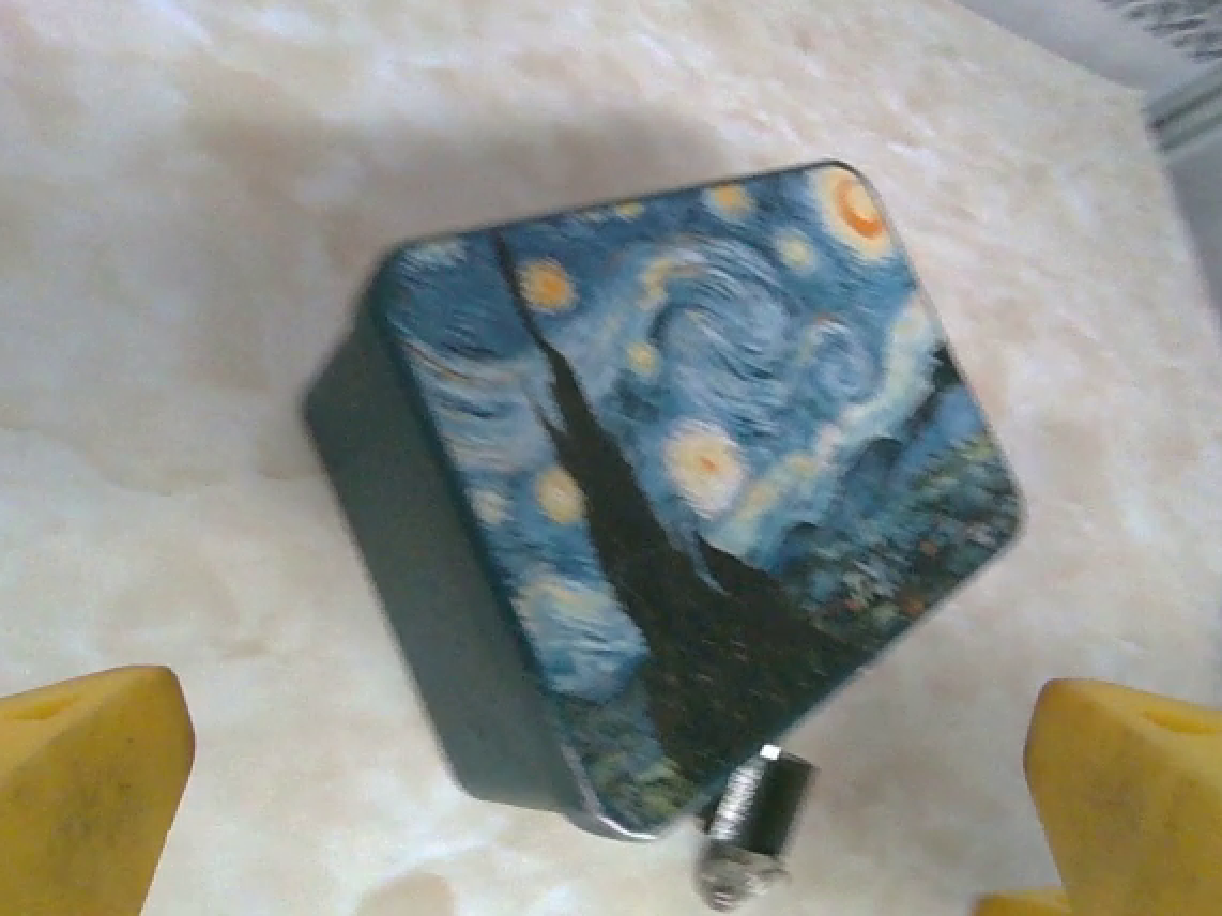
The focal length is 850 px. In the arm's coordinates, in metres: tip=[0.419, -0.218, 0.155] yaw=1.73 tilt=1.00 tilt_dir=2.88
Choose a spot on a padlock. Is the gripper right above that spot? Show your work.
Padlock: pixel (756, 831)
Going straight down, the gripper lands at: (296, 746)
Offset right in the image ≈ 0.130 m
Offset up in the image ≈ -0.020 m
Image right, in the arm's axes = (cos(yaw), sin(yaw)) = (cos(1.73), sin(1.73)) = (-0.159, 0.987)
Image up, in the arm's axes = (-sin(yaw), cos(yaw)) = (-0.987, -0.159)
Move = offset right * image right + offset up * image up = 0.130 * (-0.159, 0.987) + (-0.020) * (-0.987, -0.159) = (-0.001, 0.131) m
Goal = tip + move = (0.419, -0.218) + (-0.001, 0.131) = (0.418, -0.087) m
Length of the move = sqrt((-0.001)^2 + 0.131^2) = 0.131 m
Lined up (within 0.02 m)? 0.131 >= 0.02, so no
